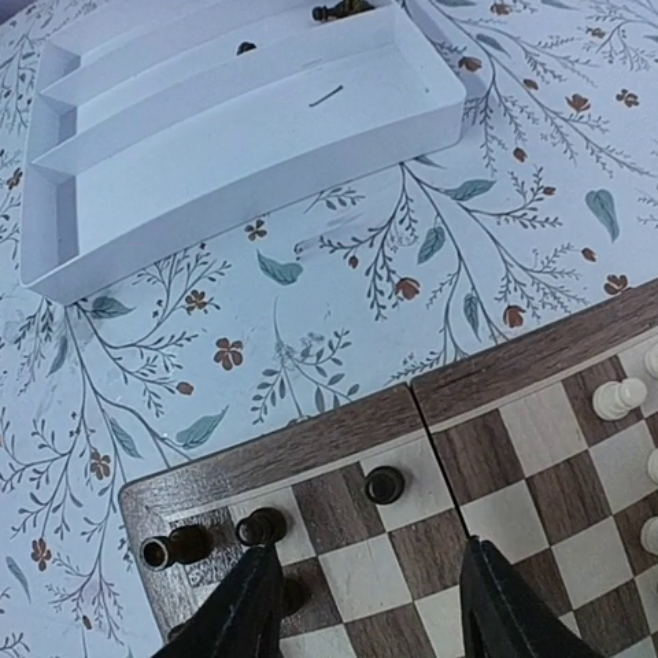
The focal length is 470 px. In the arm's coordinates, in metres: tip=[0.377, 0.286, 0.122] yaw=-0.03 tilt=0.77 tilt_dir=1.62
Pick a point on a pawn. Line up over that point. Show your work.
Pawn: pixel (614, 398)
Going straight down, the gripper lands at: (384, 527)
Gap right in the image ≈ 0.091 m
Gap up in the image ≈ 0.043 m
Image right, in the arm's axes = (cos(yaw), sin(yaw)) = (cos(-0.03), sin(-0.03)) = (1.000, -0.030)
Image up, in the arm's axes = (-sin(yaw), cos(yaw)) = (0.030, 1.000)
Move = gap right * image right + gap up * image up = 0.091 * (1.000, -0.030) + 0.043 * (0.030, 1.000) = (0.092, 0.040) m
Goal = tip + move = (0.377, 0.286) + (0.092, 0.040) = (0.469, 0.326) m
Length of the move = sqrt(0.092^2 + 0.040^2) = 0.100 m
Already lined up (within 0.02 m)? 0.100 >= 0.02, so no
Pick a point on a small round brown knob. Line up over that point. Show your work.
Small round brown knob: pixel (383, 485)
Going straight down, the gripper lands at: (384, 527)
Gap right in the image ≈ -0.001 m
Gap up in the image ≈ 0.017 m
Image right, in the arm's axes = (cos(yaw), sin(yaw)) = (cos(-0.03), sin(-0.03)) = (1.000, -0.030)
Image up, in the arm's axes = (-sin(yaw), cos(yaw)) = (0.030, 1.000)
Move = gap right * image right + gap up * image up = -0.001 * (1.000, -0.030) + 0.017 * (0.030, 1.000) = (0.000, 0.017) m
Goal = tip + move = (0.377, 0.286) + (0.000, 0.017) = (0.377, 0.303) m
Length of the move = sqrt(0.000^2 + 0.017^2) = 0.017 m
Already lined up (within 0.02 m)? 0.017 < 0.02, so yes
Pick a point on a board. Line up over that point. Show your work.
Board: pixel (517, 466)
Going straight down, the gripper lands at: (384, 527)
Gap right in the image ≈ 0.052 m
Gap up in the image ≈ 0.022 m
Image right, in the arm's axes = (cos(yaw), sin(yaw)) = (cos(-0.03), sin(-0.03)) = (1.000, -0.030)
Image up, in the arm's axes = (-sin(yaw), cos(yaw)) = (0.030, 1.000)
Move = gap right * image right + gap up * image up = 0.052 * (1.000, -0.030) + 0.022 * (0.030, 1.000) = (0.053, 0.020) m
Goal = tip + move = (0.377, 0.286) + (0.053, 0.020) = (0.430, 0.306) m
Length of the move = sqrt(0.053^2 + 0.020^2) = 0.057 m
Already lined up (within 0.02 m)? 0.057 >= 0.02, so no
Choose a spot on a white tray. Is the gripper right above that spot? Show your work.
White tray: pixel (170, 137)
Going straight down, the gripper lands at: (384, 527)
Gap right in the image ≈ -0.133 m
Gap up in the image ≈ 0.226 m
Image right, in the arm's axes = (cos(yaw), sin(yaw)) = (cos(-0.03), sin(-0.03)) = (1.000, -0.030)
Image up, in the arm's axes = (-sin(yaw), cos(yaw)) = (0.030, 1.000)
Move = gap right * image right + gap up * image up = -0.133 * (1.000, -0.030) + 0.226 * (0.030, 1.000) = (-0.126, 0.230) m
Goal = tip + move = (0.377, 0.286) + (-0.126, 0.230) = (0.251, 0.516) m
Length of the move = sqrt((-0.126)^2 + 0.230^2) = 0.262 m
Lined up (within 0.02 m)? 0.262 >= 0.02, so no
